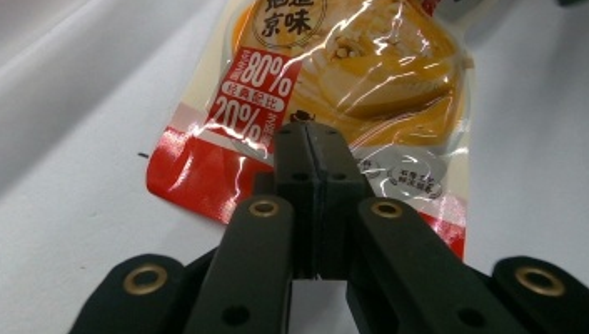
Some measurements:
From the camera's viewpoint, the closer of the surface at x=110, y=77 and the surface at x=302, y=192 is the surface at x=302, y=192.
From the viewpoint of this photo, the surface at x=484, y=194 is 11.8 cm away.
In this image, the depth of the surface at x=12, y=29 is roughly 11.4 cm.
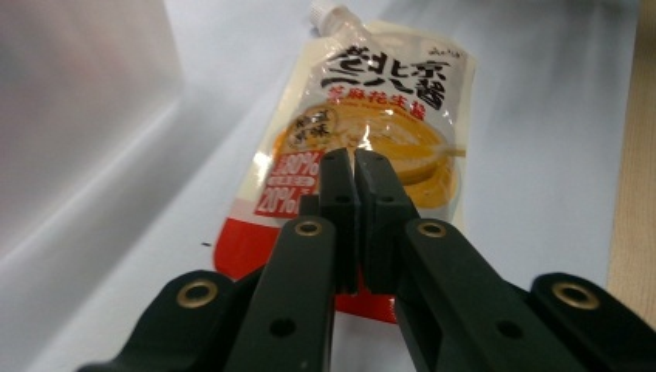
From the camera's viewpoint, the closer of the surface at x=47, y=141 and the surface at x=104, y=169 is the surface at x=47, y=141.
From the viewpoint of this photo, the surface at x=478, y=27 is 21.3 cm away.
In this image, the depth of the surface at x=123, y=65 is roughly 13.1 cm.
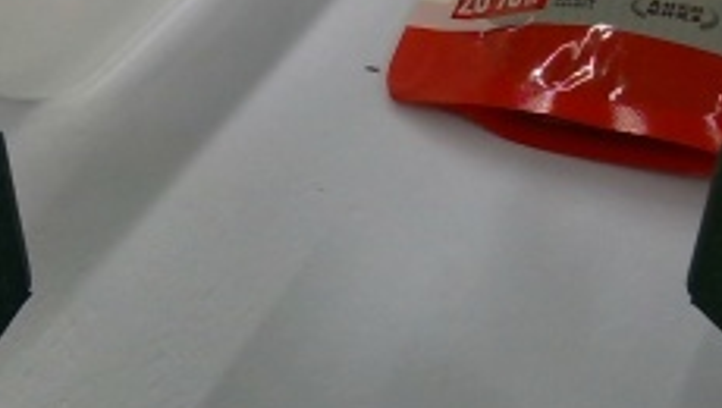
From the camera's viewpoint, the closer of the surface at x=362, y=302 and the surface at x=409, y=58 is the surface at x=362, y=302.
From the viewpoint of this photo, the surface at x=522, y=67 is 15.1 cm away.
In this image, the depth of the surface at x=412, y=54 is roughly 16.5 cm.
